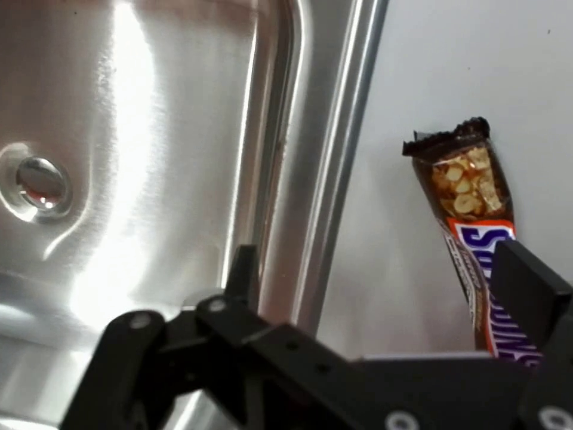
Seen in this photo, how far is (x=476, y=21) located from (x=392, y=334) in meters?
0.192

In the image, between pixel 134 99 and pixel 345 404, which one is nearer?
pixel 345 404

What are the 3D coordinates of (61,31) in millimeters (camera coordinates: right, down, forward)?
(-160, -131, 315)

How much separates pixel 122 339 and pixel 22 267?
1.107 ft

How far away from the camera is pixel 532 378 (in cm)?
7.9

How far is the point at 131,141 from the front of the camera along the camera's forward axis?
0.333 meters

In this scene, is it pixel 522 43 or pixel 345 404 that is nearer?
pixel 345 404

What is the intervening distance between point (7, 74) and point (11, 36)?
2.8 centimetres

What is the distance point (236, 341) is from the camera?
0.100m

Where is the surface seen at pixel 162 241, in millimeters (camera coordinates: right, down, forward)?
(-101, 22, 355)

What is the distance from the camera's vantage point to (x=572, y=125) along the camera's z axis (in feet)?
0.750

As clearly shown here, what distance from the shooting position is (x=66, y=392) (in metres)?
0.300

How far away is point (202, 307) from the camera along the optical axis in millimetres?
116

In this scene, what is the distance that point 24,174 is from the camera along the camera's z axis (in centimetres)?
35.6

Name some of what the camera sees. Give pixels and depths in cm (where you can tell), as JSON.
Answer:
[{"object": "sink", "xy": [318, 179]}, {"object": "brown candy-bar wrapper", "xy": [468, 186]}, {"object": "round drain", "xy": [42, 182], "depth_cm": 35.6}]

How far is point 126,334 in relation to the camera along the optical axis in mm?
104

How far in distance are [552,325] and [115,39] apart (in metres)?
0.312

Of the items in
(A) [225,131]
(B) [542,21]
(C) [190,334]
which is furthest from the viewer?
(A) [225,131]
